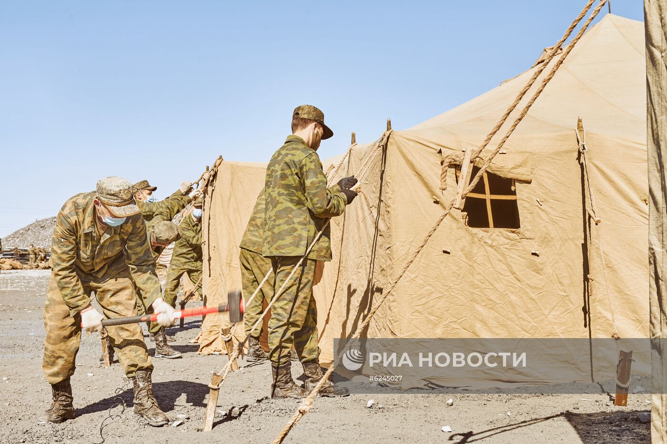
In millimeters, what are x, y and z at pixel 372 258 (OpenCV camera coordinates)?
(340, 317, 4617)

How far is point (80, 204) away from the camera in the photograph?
332 centimetres

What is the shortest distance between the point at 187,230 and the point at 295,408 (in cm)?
380

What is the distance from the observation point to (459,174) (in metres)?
4.50

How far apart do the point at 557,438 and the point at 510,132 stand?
69.9 inches

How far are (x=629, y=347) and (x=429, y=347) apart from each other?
1.71 metres

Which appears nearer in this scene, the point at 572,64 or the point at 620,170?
the point at 620,170

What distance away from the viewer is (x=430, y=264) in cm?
435

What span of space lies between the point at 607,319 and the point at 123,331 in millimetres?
3793

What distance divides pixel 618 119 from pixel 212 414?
451 centimetres

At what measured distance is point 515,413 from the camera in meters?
3.55

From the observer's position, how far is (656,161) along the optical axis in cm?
183

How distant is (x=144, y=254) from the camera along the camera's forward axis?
372cm

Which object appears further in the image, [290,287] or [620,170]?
[620,170]

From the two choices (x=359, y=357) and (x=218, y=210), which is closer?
(x=359, y=357)

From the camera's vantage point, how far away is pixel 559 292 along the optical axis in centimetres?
445

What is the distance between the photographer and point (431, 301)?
4.31 meters

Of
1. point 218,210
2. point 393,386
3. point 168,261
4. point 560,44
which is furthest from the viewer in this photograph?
point 168,261

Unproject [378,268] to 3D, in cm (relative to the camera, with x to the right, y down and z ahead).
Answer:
(38, 39, 451)

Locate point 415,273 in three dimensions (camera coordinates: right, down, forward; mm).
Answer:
(662, 413, 4328)

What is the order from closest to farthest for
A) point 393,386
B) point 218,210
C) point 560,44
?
point 560,44 → point 393,386 → point 218,210

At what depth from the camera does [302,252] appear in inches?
148

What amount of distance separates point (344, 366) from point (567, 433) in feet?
6.61
